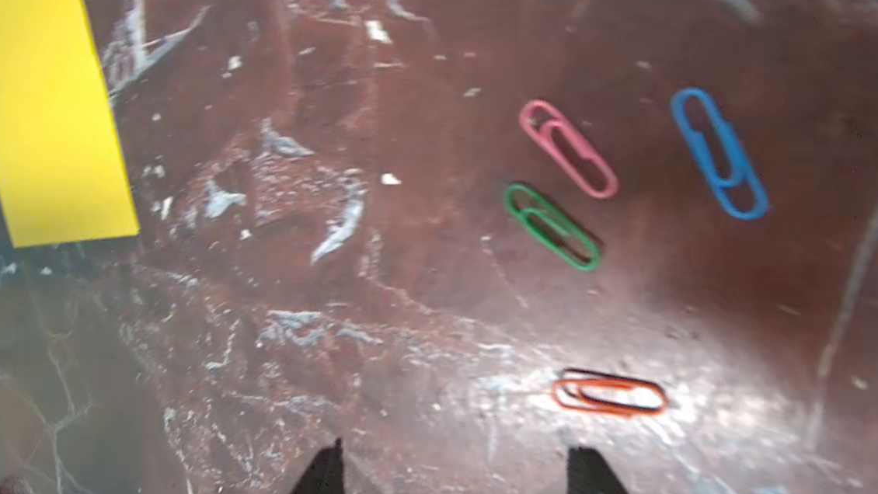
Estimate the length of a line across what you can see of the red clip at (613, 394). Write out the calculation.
Actual span ≈ 2.9 cm
Edges: (551, 386), (669, 402)
Span in pixels = √((669 − 551)² + (402 − 386)²) = 119 px
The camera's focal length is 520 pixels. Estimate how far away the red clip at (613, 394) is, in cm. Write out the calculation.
Depth = focal length × actual span / span in pixels = 520 × 2.9 / 119 = 12.7 cm
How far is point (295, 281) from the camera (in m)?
0.189
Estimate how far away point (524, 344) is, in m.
0.143
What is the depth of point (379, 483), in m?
0.184
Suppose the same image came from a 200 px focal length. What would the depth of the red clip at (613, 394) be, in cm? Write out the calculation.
Depth = focal length × actual span / span in pixels = 200 × 2.9 / 119 = 4.9 cm
